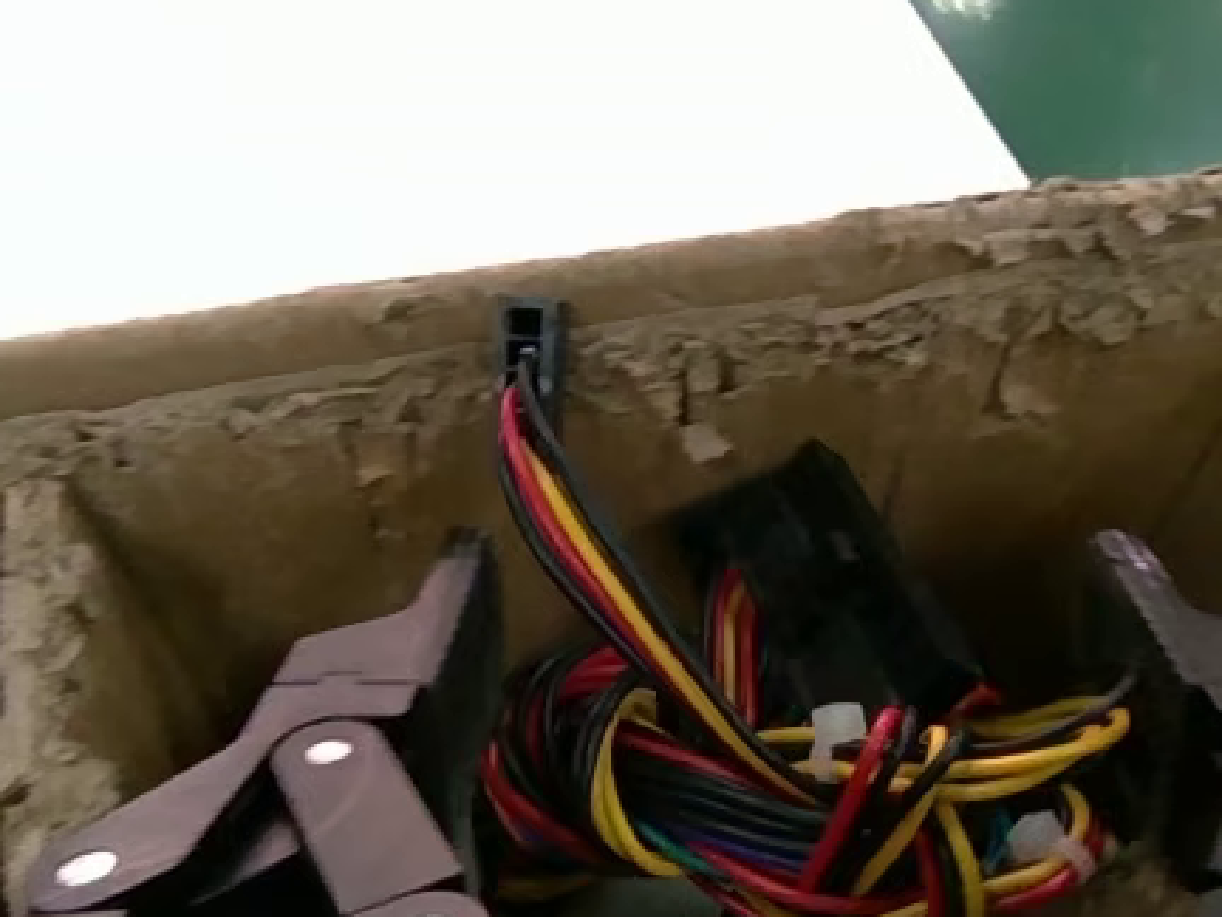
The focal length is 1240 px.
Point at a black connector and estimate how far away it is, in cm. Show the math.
Position in the image: (864, 643)
Endpoints: (764, 646), (898, 556)
Span in pixels = √((898 - 764)² + (646 - 556)²) = 161 px
Actual span ≈ 2.4 cm
Depth = focal length · actual span / span in pixels = 1240 · 2.4 / 161 = 18.5 cm
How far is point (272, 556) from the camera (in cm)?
18.5
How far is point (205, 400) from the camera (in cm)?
16.5
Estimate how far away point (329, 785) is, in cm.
10.2
